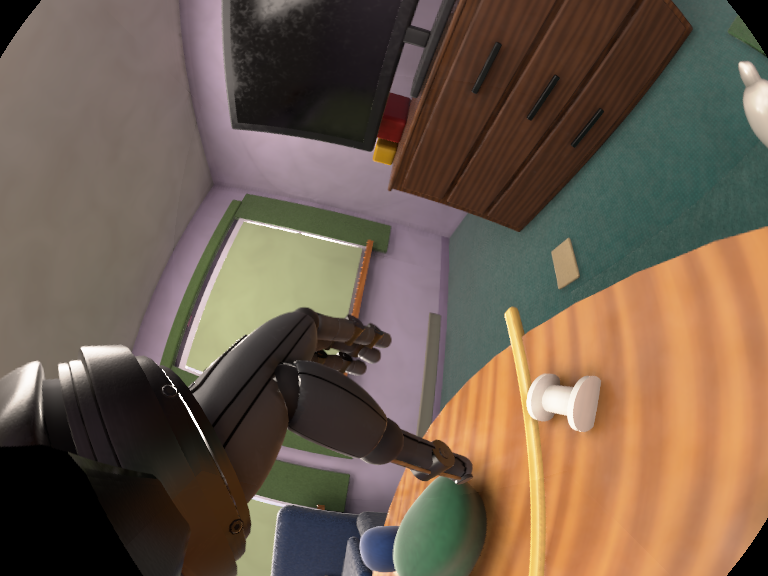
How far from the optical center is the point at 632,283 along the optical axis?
0.475 feet

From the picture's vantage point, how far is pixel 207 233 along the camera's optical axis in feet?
7.20

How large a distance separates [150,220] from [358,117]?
187.3 cm

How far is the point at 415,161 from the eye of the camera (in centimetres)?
118.5

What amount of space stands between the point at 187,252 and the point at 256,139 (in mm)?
1222

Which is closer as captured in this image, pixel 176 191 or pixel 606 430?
pixel 606 430

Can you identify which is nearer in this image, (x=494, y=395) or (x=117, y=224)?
(x=494, y=395)

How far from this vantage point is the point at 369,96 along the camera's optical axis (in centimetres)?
99.2

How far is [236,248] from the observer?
212.2 cm

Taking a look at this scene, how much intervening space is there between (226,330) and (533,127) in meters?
2.31

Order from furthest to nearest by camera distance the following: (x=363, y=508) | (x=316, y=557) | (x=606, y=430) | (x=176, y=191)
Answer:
(x=176, y=191), (x=363, y=508), (x=316, y=557), (x=606, y=430)

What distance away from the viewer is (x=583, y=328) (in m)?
0.19

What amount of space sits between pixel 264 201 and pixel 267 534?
290.5 cm

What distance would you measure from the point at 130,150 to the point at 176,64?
2.507ft

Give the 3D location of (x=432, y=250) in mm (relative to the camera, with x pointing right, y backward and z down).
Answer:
(493, -2697, -381)

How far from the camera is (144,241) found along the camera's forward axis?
61.61 inches

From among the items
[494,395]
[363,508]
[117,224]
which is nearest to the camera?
[494,395]

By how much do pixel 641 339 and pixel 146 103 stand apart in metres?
2.44

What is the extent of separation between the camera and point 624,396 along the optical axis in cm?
12.8

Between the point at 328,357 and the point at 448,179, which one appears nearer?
the point at 328,357

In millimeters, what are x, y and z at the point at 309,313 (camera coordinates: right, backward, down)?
(-34, -119, 12)

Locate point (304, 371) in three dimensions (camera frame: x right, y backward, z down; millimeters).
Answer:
(-24, -76, 25)

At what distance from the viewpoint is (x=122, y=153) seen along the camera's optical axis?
3.368ft
